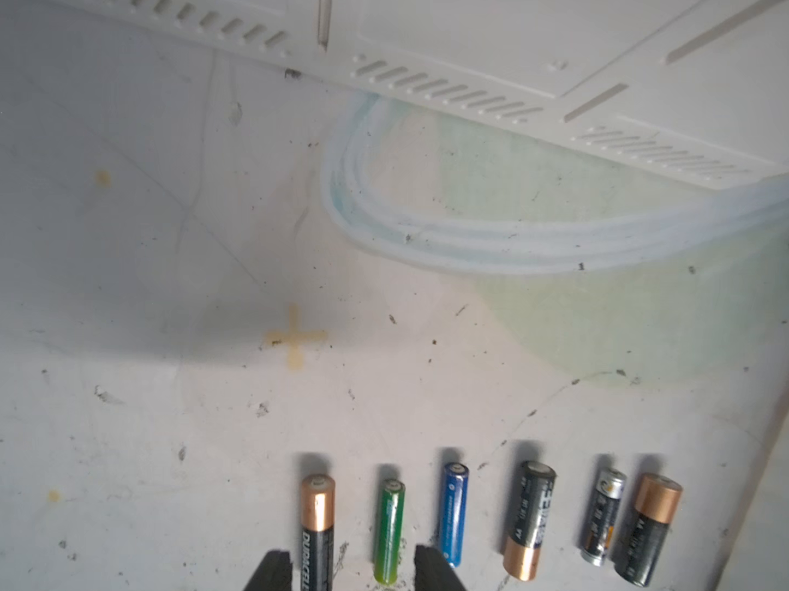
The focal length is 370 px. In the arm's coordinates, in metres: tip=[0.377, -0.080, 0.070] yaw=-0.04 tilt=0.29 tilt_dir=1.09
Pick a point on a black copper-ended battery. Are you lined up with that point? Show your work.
Black copper-ended battery: pixel (317, 485)
Going straight down, the gripper lands at: (334, 441)
Offset right in the picture ≈ -0.007 m
Offset up in the picture ≈ -0.013 m
Picture right, in the arm's axes = (cos(yaw), sin(yaw)) = (cos(-0.04), sin(-0.04)) = (0.999, -0.040)
Picture up, in the arm's axes = (-sin(yaw), cos(yaw)) = (0.040, 0.999)
Move = offset right · picture right + offset up · picture up = -0.007 · (0.999, -0.040) + (-0.013) · (0.040, 0.999) = (-0.008, -0.013) m
New position = tip + move = (0.377, -0.080) + (-0.008, -0.013) = (0.369, -0.093) m
Distance to move = √((-0.008)² + (-0.013)²) = 0.015 m
Lined up (within 0.02 m)? 0.015 < 0.02, so yes
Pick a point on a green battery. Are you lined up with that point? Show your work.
Green battery: pixel (390, 508)
Going straight down, the gripper lands at: (334, 441)
Offset right in the picture ≈ 0.022 m
Offset up in the picture ≈ -0.025 m
Picture right, in the arm's axes = (cos(yaw), sin(yaw)) = (cos(-0.04), sin(-0.04)) = (0.999, -0.040)
Picture up, in the arm's axes = (-sin(yaw), cos(yaw)) = (0.040, 0.999)
Move = offset right · picture right + offset up · picture up = 0.022 · (0.999, -0.040) + (-0.025) · (0.040, 0.999) = (0.021, -0.026) m
New position = tip + move = (0.377, -0.080) + (0.021, -0.026) = (0.398, -0.106) m
Distance to move = √(0.021² + (-0.026)²) = 0.033 m
Lined up (within 0.02 m)? 0.033 ≥ 0.02, so no
